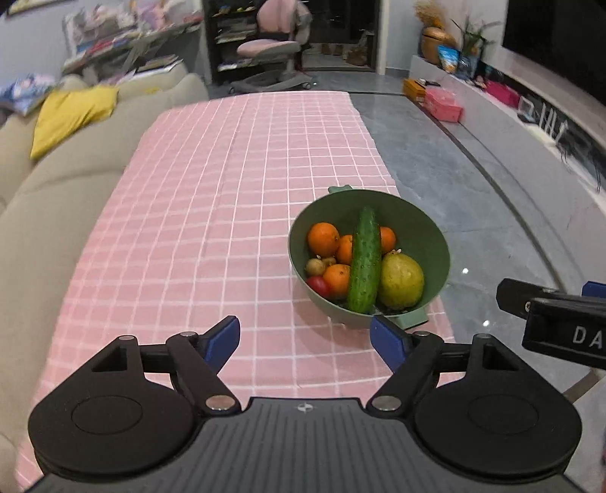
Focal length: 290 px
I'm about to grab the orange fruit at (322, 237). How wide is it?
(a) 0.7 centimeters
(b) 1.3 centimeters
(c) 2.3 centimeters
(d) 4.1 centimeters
(d)
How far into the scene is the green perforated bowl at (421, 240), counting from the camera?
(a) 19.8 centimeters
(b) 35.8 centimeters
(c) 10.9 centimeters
(b)
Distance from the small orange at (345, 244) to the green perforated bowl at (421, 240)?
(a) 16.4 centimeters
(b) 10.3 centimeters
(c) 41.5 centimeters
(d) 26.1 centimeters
(b)
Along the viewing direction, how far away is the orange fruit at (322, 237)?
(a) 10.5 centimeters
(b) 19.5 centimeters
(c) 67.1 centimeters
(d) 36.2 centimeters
(d)
